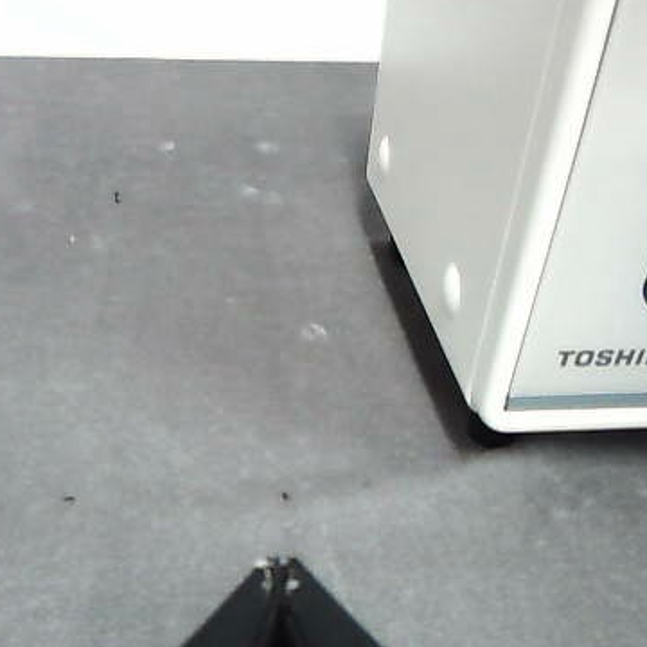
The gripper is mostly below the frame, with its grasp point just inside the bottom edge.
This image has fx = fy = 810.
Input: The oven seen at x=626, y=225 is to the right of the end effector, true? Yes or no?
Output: Yes
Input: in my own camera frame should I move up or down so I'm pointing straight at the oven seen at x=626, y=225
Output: Up
